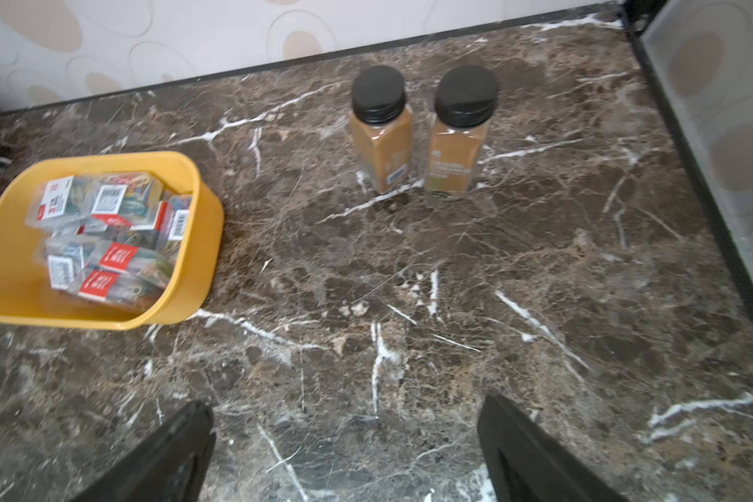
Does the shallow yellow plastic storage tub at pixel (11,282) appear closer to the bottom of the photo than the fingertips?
no
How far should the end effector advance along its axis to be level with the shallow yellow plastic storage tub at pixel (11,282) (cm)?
19.7 centimeters
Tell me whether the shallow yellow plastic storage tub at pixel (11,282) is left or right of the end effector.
left
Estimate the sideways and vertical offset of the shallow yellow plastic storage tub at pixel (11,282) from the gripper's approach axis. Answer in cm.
36.8 centimeters left and 7.8 centimeters down
